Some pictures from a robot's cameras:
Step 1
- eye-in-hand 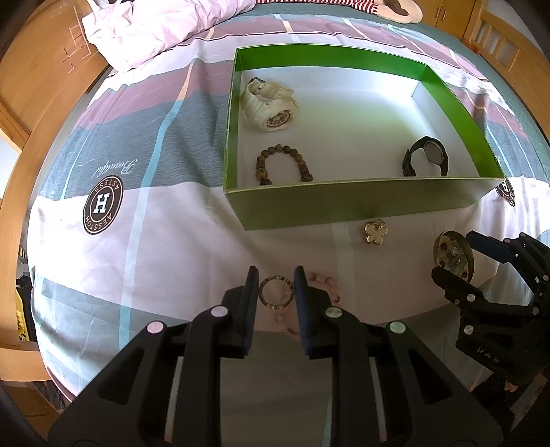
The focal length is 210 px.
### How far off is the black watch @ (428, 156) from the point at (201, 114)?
~293 millimetres

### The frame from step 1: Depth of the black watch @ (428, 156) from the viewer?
Somewhere near 201 millimetres.

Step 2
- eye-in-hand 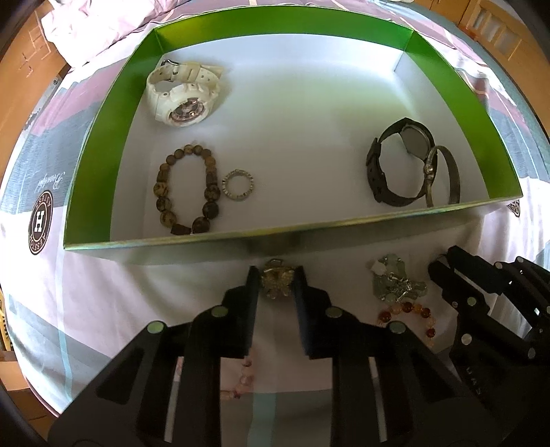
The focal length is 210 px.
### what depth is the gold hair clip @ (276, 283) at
Somewhere near 119 millimetres.

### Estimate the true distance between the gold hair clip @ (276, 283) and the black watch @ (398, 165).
133 millimetres

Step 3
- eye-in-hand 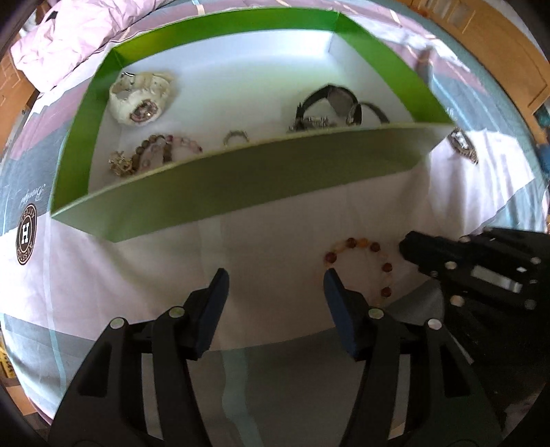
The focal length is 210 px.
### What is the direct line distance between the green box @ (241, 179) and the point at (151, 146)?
~116 millimetres

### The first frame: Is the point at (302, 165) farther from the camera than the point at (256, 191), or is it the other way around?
The more distant is the point at (302, 165).

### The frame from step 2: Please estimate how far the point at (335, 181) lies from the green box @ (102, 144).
Roughly 154 millimetres in a straight line.

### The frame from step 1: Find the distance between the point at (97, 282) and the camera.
It's about 169 millimetres away.

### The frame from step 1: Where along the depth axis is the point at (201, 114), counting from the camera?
Depth: 241 millimetres.

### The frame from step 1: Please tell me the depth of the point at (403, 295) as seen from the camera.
It's roughly 156 millimetres from the lens.

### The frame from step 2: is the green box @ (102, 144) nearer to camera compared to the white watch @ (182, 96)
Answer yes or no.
yes

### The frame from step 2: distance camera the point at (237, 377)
Close to 107 millimetres.

